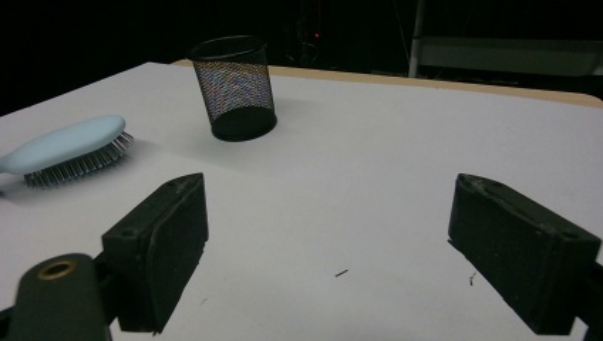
Question: 4.8 centimetres wide hole, the cup at (x=226, y=58) pass or not
a: Yes b: No
Answer: b

Question: Please estimate the real-world length of the cup at (x=226, y=58), taking its longest visible dimension.
a: 112.0 centimetres b: 53.8 centimetres c: 25.9 centimetres d: 12.4 centimetres
Answer: d

